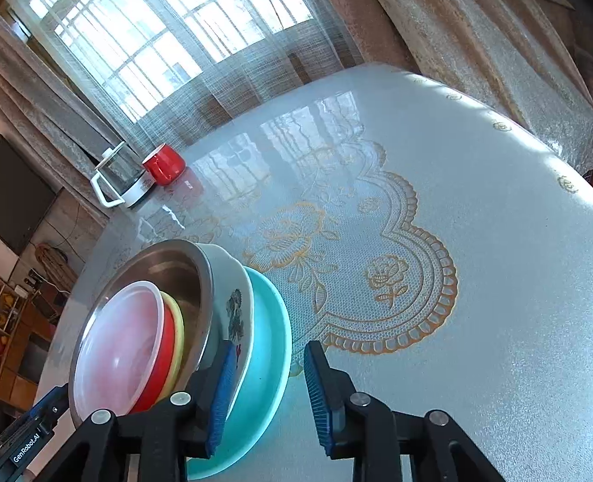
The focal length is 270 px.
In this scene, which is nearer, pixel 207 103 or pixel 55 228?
pixel 207 103

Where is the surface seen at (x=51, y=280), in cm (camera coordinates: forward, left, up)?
(146.0, 194.5, -24.4)

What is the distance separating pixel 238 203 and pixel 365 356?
270 millimetres

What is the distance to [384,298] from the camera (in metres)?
0.18

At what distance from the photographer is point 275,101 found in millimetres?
677

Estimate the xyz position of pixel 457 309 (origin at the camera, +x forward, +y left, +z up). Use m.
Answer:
(0.148, -0.106, -0.040)

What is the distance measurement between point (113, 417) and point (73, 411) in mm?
149

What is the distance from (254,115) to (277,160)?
355 millimetres

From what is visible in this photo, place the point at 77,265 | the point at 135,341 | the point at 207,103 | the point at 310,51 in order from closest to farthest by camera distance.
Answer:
1. the point at 135,341
2. the point at 310,51
3. the point at 207,103
4. the point at 77,265

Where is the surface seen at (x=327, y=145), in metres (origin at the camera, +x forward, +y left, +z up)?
(0.364, -0.045, 0.136)

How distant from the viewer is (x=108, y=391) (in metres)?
0.15

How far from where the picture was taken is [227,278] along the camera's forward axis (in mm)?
187

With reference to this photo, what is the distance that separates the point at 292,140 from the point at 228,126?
37.3 centimetres

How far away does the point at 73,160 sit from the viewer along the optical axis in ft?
2.73

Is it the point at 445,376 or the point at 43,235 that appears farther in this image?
the point at 43,235

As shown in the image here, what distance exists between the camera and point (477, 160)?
22.5cm

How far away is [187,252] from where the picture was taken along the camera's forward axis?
180mm

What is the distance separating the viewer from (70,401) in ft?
0.41

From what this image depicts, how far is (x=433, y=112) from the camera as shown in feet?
1.04

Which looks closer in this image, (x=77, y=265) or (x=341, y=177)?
(x=341, y=177)

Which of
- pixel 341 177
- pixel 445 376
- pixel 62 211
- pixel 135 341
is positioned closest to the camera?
pixel 445 376

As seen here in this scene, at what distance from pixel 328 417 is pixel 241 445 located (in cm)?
10.6

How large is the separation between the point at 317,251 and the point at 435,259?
102 mm
